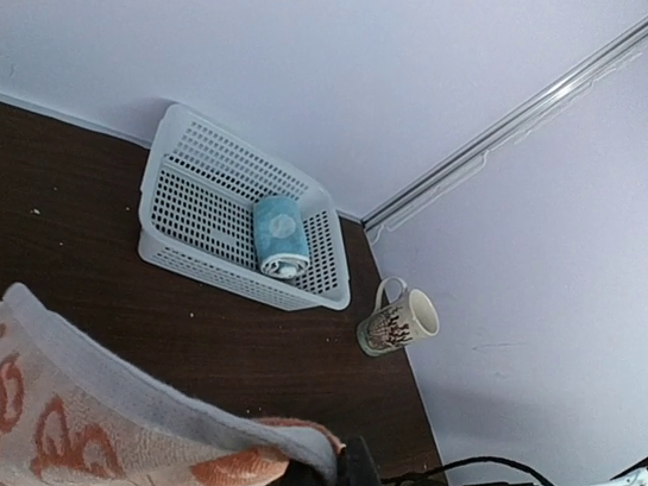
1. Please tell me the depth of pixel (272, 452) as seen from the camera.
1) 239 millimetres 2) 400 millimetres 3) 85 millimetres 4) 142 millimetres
3
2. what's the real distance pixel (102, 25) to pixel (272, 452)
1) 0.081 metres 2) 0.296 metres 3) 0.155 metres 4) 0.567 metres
4
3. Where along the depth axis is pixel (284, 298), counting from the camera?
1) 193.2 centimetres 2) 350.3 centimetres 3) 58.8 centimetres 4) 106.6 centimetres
3
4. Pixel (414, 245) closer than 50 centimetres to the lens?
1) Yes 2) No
2
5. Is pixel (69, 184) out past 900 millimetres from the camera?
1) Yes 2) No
2
